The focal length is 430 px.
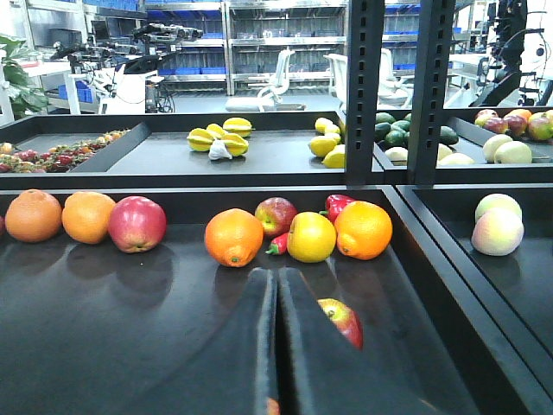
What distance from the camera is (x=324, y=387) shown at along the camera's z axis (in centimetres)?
6.5

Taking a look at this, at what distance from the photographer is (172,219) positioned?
0.869 metres

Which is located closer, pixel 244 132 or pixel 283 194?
pixel 283 194

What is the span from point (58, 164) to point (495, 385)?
118.2cm

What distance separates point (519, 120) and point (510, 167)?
2.071 ft

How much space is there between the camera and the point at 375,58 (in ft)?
2.592

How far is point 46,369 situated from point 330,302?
338 mm

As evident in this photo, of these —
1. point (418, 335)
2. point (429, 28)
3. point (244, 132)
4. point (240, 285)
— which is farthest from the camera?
point (244, 132)

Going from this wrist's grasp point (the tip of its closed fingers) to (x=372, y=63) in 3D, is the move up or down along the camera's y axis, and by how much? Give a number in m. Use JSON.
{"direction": "up", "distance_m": 0.275}

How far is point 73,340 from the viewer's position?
549mm

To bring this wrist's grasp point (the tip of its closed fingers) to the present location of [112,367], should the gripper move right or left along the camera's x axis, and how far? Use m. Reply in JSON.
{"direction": "left", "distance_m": 0.188}

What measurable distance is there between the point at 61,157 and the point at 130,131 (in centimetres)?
28.2

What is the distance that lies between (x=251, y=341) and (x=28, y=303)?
661 mm

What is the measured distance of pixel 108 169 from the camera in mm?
1219

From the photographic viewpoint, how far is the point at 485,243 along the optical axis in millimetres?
705

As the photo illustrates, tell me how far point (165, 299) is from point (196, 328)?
0.087 metres

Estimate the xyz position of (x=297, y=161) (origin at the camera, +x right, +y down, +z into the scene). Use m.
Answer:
(0.068, -0.102, 1.264)

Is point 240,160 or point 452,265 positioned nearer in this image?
point 452,265

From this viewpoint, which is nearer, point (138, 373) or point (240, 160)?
point (138, 373)

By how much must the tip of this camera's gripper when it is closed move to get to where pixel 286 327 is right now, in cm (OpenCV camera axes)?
(0.2, -0.3, -3.1)

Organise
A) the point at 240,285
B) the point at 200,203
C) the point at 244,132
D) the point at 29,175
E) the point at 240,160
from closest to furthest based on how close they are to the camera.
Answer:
the point at 240,285
the point at 200,203
the point at 29,175
the point at 240,160
the point at 244,132

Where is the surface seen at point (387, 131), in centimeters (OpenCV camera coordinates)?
(35.7, -20.2, 135.2)

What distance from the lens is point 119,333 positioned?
1.831 feet

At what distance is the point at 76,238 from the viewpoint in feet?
2.536

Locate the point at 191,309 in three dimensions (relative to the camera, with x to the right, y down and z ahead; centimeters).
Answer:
(-11.7, 15.9, 60.4)

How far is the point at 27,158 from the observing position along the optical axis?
1.269 m

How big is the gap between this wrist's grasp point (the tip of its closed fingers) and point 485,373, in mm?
393
